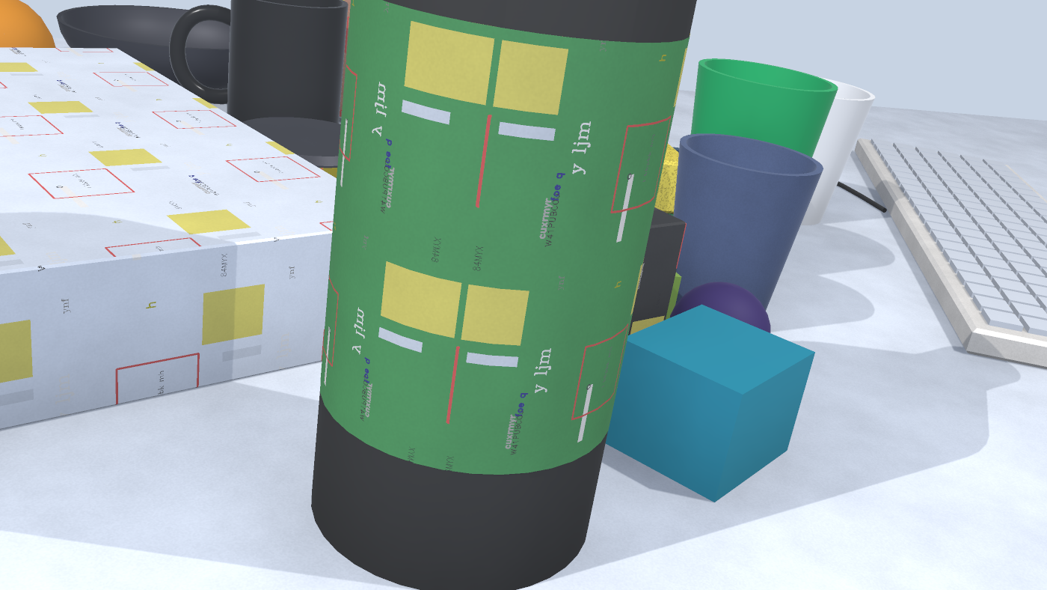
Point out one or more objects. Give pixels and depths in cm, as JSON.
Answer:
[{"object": "mug", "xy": [272, 58], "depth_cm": 63.4}, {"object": "cup", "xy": [740, 210], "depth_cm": 45.2}]

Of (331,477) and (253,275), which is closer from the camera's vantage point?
(331,477)

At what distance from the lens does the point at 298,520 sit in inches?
12.05

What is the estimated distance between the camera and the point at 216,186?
0.406 metres

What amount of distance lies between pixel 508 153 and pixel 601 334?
2.34 inches

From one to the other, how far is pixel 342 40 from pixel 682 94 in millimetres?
475

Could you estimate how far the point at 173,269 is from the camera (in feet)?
1.126

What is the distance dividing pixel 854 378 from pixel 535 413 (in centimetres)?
24.2

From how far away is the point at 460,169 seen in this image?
0.239 metres

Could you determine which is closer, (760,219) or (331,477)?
(331,477)

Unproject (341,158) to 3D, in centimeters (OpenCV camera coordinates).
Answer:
(-4.8, -3.6, 26.8)

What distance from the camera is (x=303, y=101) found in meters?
0.649

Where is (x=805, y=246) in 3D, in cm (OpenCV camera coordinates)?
(17.3, -3.0, 63.0)

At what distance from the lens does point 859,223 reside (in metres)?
0.697

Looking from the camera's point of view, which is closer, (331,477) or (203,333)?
(331,477)

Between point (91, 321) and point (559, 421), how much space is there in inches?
6.40

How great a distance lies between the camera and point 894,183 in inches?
29.86

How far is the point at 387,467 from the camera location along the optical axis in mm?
274
